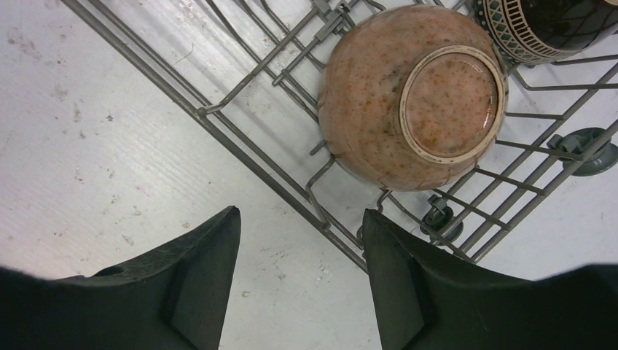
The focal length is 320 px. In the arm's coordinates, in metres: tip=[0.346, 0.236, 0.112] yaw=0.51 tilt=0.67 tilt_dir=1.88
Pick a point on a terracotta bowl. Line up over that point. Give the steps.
Terracotta bowl: pixel (412, 98)
Spot straight below the gripper: (281, 169)
Offset right in the image ≈ 0.067 m
Offset up in the image ≈ 0.054 m
Image right, in the arm's axes = (cos(yaw), sin(yaw)) = (cos(0.51), sin(0.51)) = (0.873, 0.488)
Image up, in the arm's axes = (-sin(yaw), cos(yaw)) = (-0.488, 0.873)
Move = offset right × image right + offset up × image up = 0.067 × (0.873, 0.488) + 0.054 × (-0.488, 0.873) = (0.032, 0.080) m
Goal = tip + move = (0.346, 0.236) + (0.032, 0.080) = (0.378, 0.316) m
Length of the move = √(0.032² + 0.080²) = 0.086 m
Lined up before moving (within 0.02 m)? 0.086 ≥ 0.02, so no
